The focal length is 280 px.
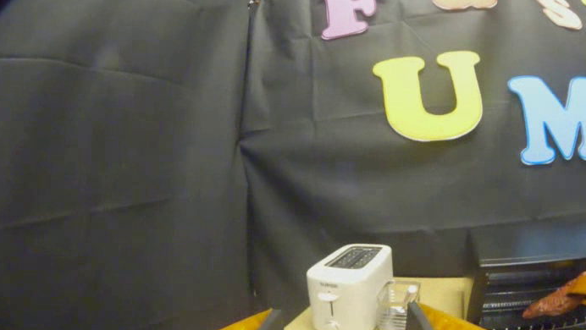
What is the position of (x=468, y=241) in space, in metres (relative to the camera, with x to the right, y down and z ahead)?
(0.400, 0.197, 0.504)

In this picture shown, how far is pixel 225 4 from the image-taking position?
40.50 inches

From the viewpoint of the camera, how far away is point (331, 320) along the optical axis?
45.8cm

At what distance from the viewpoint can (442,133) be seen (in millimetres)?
722

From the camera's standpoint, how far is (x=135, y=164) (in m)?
0.650

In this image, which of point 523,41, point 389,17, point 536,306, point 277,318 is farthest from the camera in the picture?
point 389,17

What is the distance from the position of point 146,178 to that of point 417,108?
832 mm

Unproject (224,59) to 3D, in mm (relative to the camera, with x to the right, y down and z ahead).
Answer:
(-279, -468, 971)

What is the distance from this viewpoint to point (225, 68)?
96.6cm

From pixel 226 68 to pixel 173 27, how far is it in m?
0.294

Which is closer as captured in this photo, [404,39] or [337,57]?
[404,39]

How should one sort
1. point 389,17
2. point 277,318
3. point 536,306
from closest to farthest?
point 277,318 < point 536,306 < point 389,17

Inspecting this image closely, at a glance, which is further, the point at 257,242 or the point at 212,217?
the point at 257,242

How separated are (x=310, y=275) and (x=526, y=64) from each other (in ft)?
3.222

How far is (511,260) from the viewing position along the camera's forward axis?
299mm

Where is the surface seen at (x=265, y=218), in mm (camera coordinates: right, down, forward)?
(-101, 215, 946)

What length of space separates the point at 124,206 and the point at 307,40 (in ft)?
3.117

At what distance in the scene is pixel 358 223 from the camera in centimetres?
83.1

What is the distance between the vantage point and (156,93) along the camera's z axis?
72.8cm

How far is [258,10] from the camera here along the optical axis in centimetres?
113.2

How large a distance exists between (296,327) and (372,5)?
1.301 meters

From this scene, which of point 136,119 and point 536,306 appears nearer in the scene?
point 536,306

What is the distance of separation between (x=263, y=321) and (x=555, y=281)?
0.677 m
